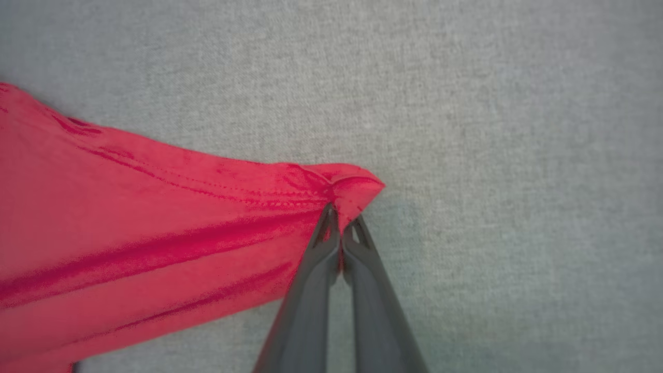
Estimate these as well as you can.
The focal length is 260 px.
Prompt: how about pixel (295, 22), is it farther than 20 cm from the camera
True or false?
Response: False

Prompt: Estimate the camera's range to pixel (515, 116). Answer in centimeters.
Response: Roughly 10.5 cm.

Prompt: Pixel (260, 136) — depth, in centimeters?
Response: Maybe 11.5 cm.

